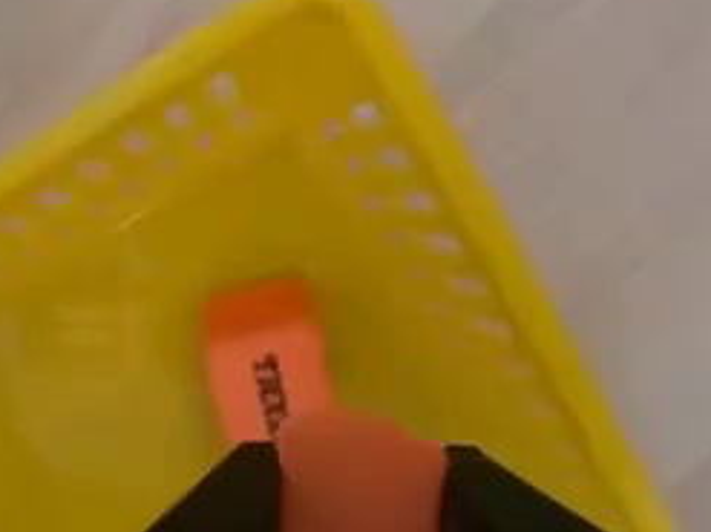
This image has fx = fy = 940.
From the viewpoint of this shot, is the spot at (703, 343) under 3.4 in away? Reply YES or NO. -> NO
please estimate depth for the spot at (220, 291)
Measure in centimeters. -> 17.2 cm
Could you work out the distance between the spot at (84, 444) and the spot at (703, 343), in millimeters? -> 123 mm
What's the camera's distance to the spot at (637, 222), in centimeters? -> 18.4 cm
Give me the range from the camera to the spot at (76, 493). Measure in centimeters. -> 17.9 cm
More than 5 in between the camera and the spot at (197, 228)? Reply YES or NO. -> YES
